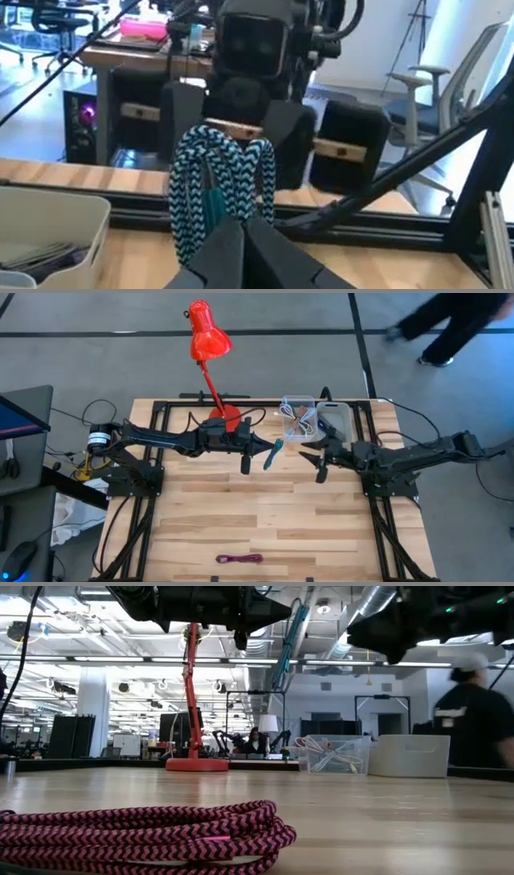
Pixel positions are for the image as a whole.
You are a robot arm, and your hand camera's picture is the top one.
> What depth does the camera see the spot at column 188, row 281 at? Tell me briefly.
Roughly 6.7 cm.
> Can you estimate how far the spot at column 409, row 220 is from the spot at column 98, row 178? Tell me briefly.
Just about 51.0 cm.
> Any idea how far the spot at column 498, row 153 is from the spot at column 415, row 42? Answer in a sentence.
The distance is about 452.7 cm.
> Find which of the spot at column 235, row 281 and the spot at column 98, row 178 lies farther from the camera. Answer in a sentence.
The spot at column 98, row 178 sits farther back.
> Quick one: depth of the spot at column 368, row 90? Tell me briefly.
About 471.6 cm from the camera.
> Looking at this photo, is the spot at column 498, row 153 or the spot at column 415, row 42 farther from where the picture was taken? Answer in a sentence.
My answer is the spot at column 415, row 42.
